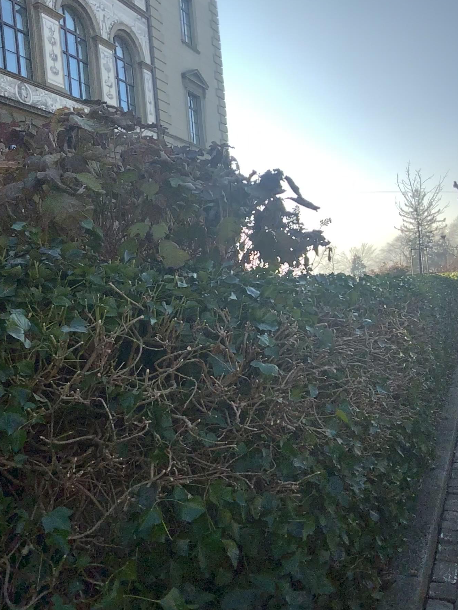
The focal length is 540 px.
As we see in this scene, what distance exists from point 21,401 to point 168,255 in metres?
0.92

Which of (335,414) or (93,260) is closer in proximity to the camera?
(93,260)

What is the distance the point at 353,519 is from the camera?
6.63 ft

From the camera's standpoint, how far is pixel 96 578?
1386 mm

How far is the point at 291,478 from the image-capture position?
65.7 inches

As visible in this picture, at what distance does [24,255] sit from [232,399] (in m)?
0.76

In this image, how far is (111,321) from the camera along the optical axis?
153 centimetres

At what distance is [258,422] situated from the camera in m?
1.76

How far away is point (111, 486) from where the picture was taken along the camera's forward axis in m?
1.52

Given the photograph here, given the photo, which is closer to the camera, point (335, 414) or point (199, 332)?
point (199, 332)

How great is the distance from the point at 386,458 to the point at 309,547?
1.16 meters

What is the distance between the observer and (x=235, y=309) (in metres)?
1.85

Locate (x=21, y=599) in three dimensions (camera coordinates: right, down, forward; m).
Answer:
(-0.47, 0.67, 1.24)

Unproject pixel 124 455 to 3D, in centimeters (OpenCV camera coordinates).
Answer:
(-27, 40, 144)

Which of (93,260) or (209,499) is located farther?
(93,260)

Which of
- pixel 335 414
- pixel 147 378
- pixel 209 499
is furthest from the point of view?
pixel 335 414

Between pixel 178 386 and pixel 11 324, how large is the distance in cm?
62

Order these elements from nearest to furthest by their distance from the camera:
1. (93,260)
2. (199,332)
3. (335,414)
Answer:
(199,332) < (93,260) < (335,414)

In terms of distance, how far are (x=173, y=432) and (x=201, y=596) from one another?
427mm

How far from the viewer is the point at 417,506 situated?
11.2 ft

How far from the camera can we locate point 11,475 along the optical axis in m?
1.50

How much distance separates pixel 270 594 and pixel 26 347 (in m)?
0.92

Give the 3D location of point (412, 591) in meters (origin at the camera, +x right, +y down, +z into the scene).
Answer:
(0.86, 1.34, 2.56)
